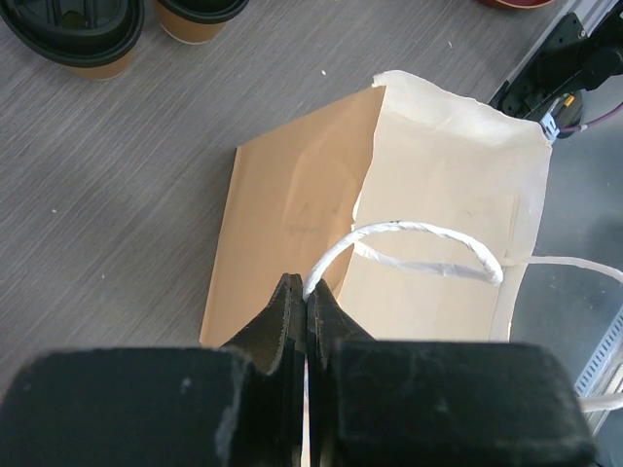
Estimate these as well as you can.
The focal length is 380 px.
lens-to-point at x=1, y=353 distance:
33.8 cm
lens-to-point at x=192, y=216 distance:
38.9 cm
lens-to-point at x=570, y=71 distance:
49.1 cm
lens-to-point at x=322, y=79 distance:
42.8 cm
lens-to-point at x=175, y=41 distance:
36.8 cm
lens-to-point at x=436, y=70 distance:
48.3 cm
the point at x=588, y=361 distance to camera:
65.9 cm
